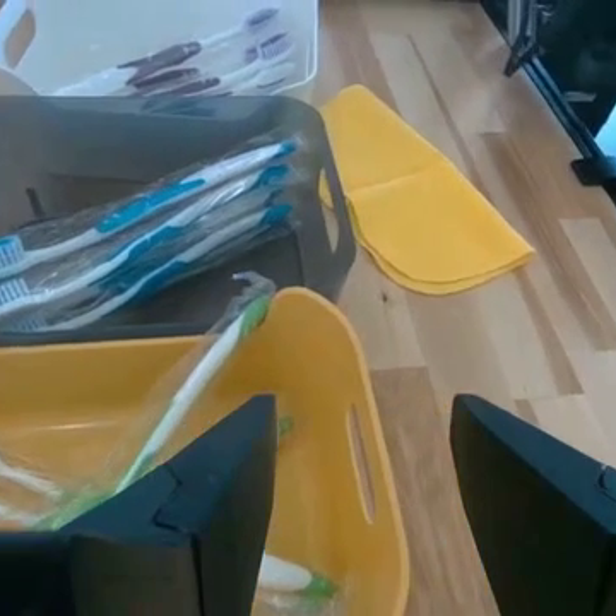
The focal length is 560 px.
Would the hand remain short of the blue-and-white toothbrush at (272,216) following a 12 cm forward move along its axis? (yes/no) Yes
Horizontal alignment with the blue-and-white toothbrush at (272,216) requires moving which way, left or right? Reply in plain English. The side of the gripper that the blue-and-white toothbrush at (272,216) is on is the left.
